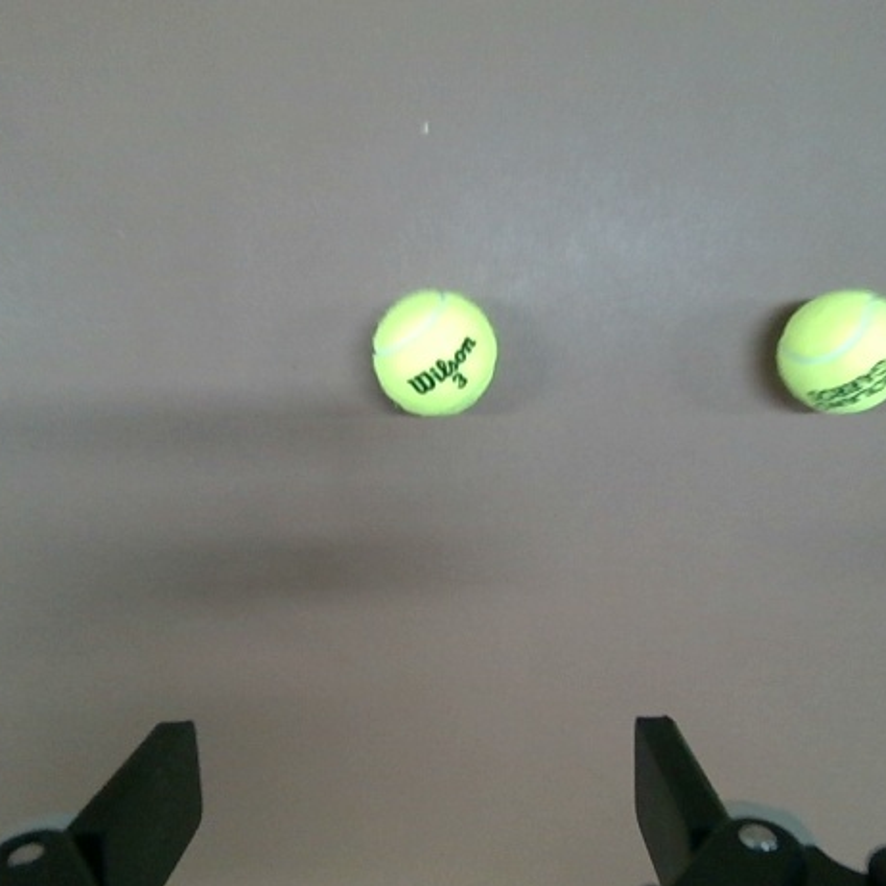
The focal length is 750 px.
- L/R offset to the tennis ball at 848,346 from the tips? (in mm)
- Right: 217 mm.
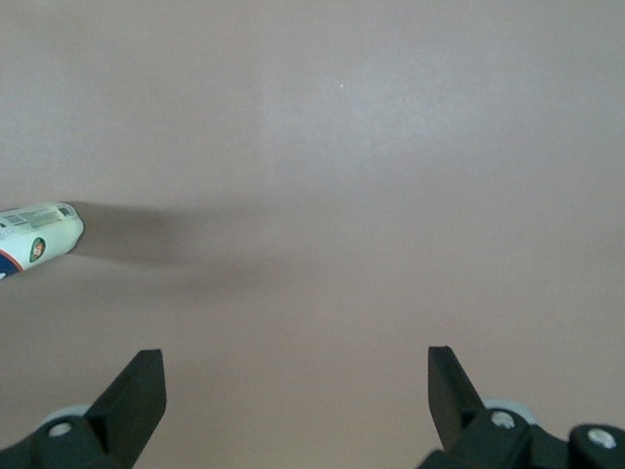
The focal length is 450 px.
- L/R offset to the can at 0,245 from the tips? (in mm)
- Left: 308 mm.
